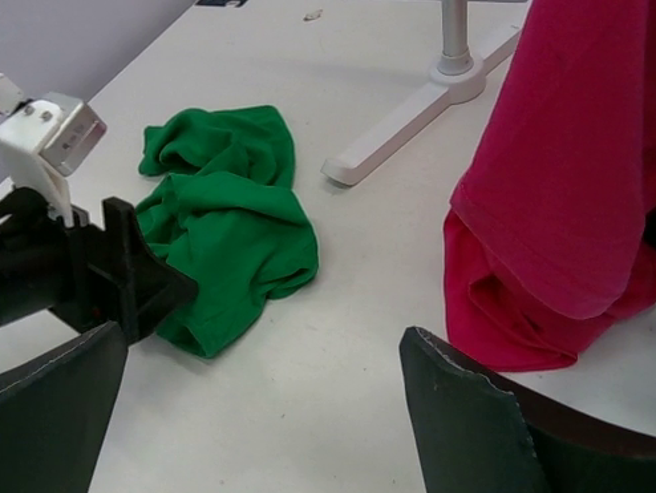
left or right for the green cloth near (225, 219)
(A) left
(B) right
A

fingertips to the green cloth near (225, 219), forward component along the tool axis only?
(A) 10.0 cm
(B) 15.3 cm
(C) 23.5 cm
C

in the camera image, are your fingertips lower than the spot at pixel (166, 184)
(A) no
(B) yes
B

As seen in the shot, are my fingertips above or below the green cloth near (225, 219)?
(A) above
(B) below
B

